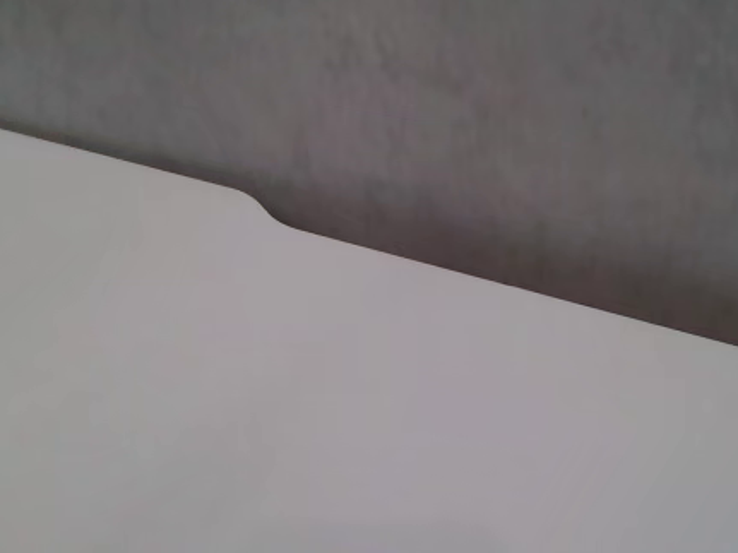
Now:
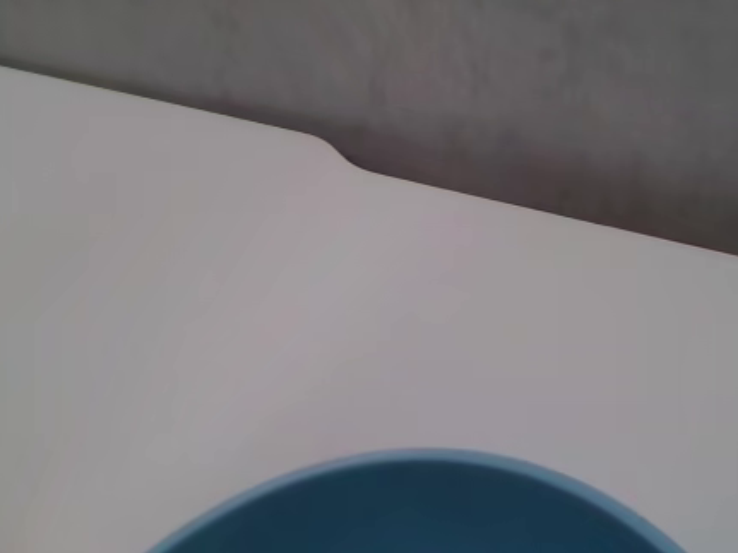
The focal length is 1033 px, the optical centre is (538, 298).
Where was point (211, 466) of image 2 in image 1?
[123, 510]
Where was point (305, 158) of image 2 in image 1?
[231, 211]
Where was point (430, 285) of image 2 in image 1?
[343, 338]
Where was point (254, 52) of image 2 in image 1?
[185, 109]
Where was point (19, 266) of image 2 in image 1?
out of view
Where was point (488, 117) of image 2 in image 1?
[405, 179]
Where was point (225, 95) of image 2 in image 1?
[156, 147]
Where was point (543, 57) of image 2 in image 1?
[456, 128]
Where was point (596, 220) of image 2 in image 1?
[505, 277]
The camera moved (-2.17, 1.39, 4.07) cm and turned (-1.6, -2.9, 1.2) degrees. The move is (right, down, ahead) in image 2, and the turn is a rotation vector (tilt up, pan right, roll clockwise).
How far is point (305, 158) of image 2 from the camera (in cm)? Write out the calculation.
Same point in image 1: (231, 211)
Lens distortion: small
Corrected for the turn = (231, 211) rotated by (1.6, 2.9, -1.2) degrees = (284, 189)
Disparity in y = 189 − 158 = 31 px
Pixels from centre = 189 − 298 = -109 px
Depth = (focal length × move down − pixels from centre × move ahead) / disparity = (1033 × 1.39 − (-109) × 4.07) / 31 = (1435.87 − (-443.63)) / 31 = 1879.5 / 31 = 60.6 cm
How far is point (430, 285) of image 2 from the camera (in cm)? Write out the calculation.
Same point in image 1: (343, 338)
Lens distortion: small
Corrected for the turn = (343, 338) rotated by (1.6, 2.9, -1.2) degrees = (397, 312)
Disparity in x = 397 − 430 = -33 px
Pixels from centre = 397 − 538 = -141 px
Depth = (focal length × move right − pixels from centre × move ahead) / disparity = (1033 × (-2.17) − (-141) × 4.07) / (-33) = (-2241.61 − (-573.87)) / (-33) = -1667.74 / (-33) = 50.5 cm
